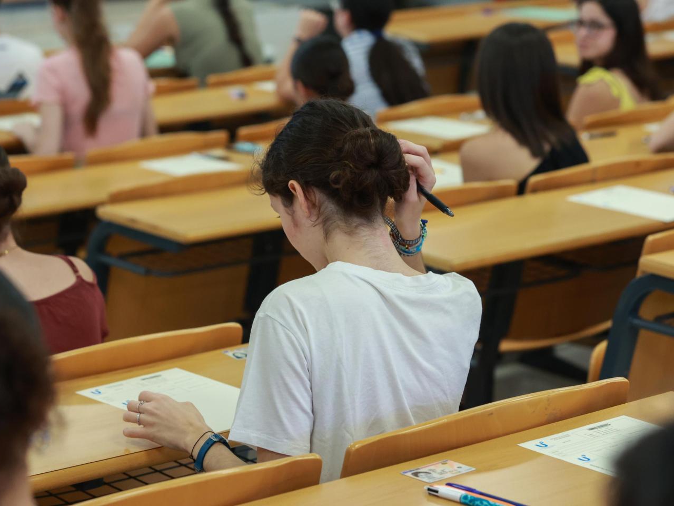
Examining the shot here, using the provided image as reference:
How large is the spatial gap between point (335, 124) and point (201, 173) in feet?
6.19

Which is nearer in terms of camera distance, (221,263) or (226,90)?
(221,263)

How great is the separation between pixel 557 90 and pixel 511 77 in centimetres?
18

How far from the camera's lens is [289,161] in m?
1.84

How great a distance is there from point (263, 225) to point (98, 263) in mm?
564

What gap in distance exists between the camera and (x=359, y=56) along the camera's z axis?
521 cm

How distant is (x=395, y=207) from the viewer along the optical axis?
209cm

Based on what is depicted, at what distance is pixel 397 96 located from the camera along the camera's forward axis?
207 inches

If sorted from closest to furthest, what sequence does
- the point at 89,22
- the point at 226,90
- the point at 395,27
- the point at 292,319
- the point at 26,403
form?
the point at 26,403 → the point at 292,319 → the point at 89,22 → the point at 226,90 → the point at 395,27

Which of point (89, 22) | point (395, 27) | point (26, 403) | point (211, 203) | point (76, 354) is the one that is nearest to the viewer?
point (26, 403)

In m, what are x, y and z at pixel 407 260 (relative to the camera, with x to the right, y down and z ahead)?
(0.14, 0.01, 2.15)

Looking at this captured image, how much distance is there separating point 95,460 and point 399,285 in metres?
0.56

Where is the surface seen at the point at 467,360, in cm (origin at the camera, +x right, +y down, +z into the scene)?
(22, 18, 193)

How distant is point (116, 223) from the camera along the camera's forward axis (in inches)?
133

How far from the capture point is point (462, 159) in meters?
3.78

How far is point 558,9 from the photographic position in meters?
8.62

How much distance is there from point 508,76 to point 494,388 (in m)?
1.02

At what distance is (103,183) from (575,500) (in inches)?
101

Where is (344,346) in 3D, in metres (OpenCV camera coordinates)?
(0.01, 0.14, 1.76)

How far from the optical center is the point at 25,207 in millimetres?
3442

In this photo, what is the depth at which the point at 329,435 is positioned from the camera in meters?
1.79

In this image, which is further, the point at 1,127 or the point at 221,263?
the point at 1,127

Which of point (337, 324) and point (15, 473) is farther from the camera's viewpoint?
point (337, 324)
